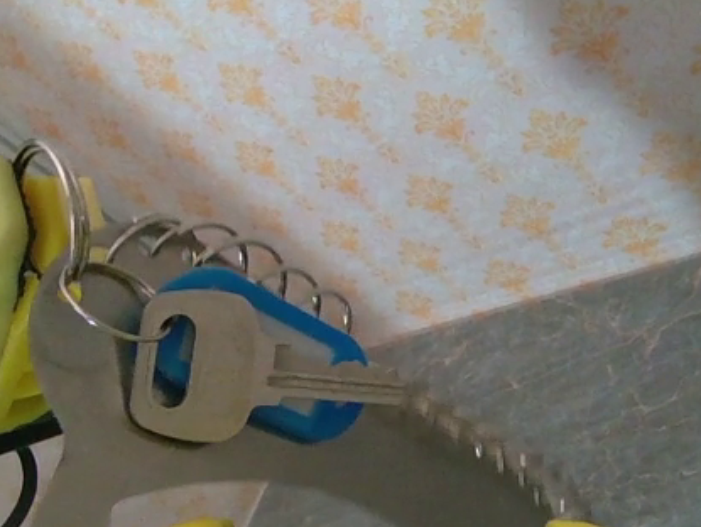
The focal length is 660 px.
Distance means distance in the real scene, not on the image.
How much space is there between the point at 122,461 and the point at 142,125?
2.198 feet

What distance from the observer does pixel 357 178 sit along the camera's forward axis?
0.654 meters

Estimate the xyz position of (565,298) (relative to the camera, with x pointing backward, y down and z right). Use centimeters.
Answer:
(-63.8, 3.4, 21.1)

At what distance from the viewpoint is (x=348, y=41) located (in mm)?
536

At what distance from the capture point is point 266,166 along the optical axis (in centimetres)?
69.6

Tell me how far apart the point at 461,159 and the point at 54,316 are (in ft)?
1.662

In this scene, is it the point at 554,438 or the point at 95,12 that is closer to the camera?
the point at 554,438

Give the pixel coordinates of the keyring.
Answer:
(237, 372)

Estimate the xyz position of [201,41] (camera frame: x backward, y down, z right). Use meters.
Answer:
(-0.599, -0.194, -0.130)

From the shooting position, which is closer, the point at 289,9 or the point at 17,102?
the point at 289,9

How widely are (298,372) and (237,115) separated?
58.0 cm

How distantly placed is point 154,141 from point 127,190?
0.122 metres

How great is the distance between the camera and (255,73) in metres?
0.601

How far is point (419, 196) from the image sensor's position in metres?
0.638

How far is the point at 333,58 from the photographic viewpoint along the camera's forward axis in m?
0.554

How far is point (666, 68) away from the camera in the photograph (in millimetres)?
445

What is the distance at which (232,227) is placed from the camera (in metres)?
0.809
